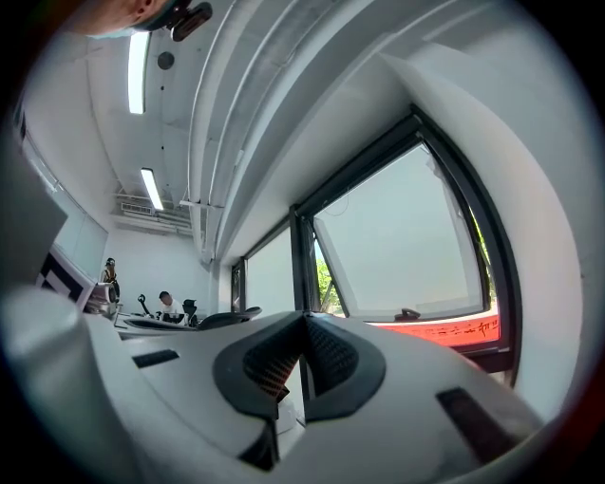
[request] Order the spot at [266, 307] and the spot at [313, 192] by distance to the camera: which is closest? Reply in plain English.
[reply] From the camera's viewpoint, the closer of the spot at [266, 307] and the spot at [313, 192] is the spot at [313, 192].
[request] Order the spot at [227, 263] and the spot at [277, 245] by distance to the camera: which is closest? Reply in plain English.
[reply] From the camera's viewpoint, the closer of the spot at [227, 263] and the spot at [277, 245] is the spot at [277, 245].
[request] Order the spot at [211, 256] and the spot at [221, 118] by distance to the camera: which is closest? Reply in plain English.
[reply] From the camera's viewpoint, the closer of the spot at [211, 256] and the spot at [221, 118] is the spot at [221, 118].
[request] what depth is the spot at [203, 247] at
Give it in centimeters. Reply in plain English.
[reply] Measured from the camera, the spot at [203, 247] is 258 cm away.
[request] distance the spot at [221, 118] and the spot at [313, 192]
Give it in centimeters. Reply in plain English.
[reply] The actual distance between the spot at [221, 118] and the spot at [313, 192] is close to 148 cm.
